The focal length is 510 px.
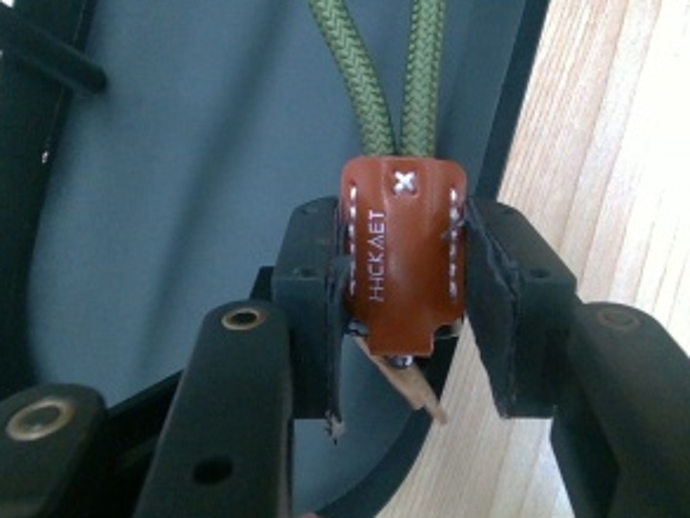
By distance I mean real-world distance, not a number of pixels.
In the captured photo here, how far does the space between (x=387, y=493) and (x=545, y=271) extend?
112mm

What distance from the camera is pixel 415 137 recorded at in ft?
0.339

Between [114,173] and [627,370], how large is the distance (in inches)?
6.87

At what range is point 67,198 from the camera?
0.186 metres

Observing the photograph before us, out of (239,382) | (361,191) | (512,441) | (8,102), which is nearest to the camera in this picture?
(239,382)

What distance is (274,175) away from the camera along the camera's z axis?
18.1 cm

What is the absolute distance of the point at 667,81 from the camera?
0.173 metres

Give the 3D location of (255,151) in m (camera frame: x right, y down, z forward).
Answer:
(-0.031, -0.038, 0.181)

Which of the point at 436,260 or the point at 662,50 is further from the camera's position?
the point at 662,50

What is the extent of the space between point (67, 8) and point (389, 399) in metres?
0.173

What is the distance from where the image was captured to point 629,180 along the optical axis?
0.575 ft

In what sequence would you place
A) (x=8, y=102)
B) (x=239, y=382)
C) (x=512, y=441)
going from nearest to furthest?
1. (x=239, y=382)
2. (x=8, y=102)
3. (x=512, y=441)

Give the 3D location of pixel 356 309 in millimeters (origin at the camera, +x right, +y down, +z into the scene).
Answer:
(2, 10, 101)

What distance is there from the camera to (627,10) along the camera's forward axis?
0.173 m

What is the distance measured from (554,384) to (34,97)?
177 millimetres

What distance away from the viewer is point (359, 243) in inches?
3.89

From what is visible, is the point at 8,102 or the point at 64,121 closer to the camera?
the point at 8,102

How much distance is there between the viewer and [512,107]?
0.176 meters

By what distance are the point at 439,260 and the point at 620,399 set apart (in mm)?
45

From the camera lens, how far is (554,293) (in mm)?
75

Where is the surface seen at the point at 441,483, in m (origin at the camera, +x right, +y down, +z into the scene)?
(0.035, 0.081, 0.184)

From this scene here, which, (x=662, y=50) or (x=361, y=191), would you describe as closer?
(x=361, y=191)

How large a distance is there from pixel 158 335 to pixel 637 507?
0.543ft
